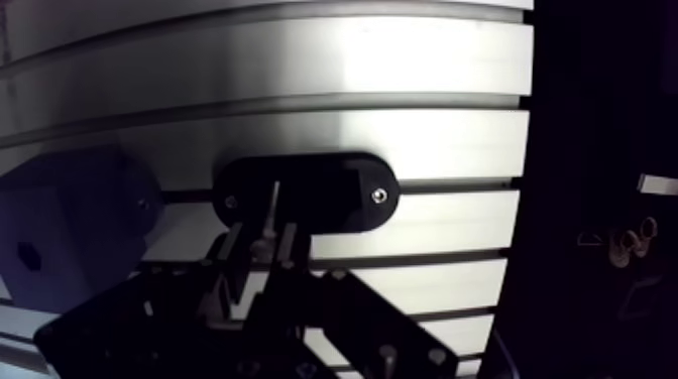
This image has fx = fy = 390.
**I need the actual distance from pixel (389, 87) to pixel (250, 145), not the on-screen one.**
8.1 centimeters

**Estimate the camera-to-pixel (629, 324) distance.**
161.5 centimeters

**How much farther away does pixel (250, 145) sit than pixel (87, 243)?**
4.1 centimeters

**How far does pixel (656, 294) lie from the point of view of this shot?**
154.8 centimeters

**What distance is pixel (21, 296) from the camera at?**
16.7 centimeters

